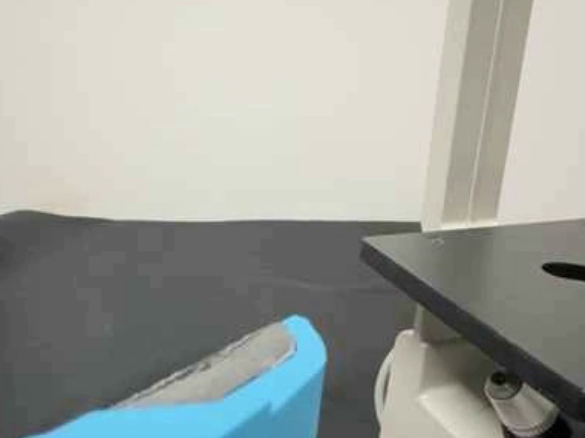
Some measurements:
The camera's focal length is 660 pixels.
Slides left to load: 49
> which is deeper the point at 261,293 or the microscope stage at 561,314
point at 261,293
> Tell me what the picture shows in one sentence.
A blue gripper finger with a grey pad is seen near a pale-framed device with a flat black platform, which looks like a microscope, in front of a dark surface and a plain off-white wall.
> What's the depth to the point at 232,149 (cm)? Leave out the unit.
92.7
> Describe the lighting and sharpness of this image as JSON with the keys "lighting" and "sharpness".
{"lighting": "even indoor light", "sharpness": "somewhat soft"}
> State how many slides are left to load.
There are 49 slides left to load.
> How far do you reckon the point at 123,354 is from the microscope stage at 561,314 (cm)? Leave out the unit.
40.9
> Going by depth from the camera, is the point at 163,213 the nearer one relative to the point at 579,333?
no
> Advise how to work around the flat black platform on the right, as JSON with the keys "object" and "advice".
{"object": "flat black platform", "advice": "Approach slowly from above and avoid bumping its edge or the parts beneath it."}
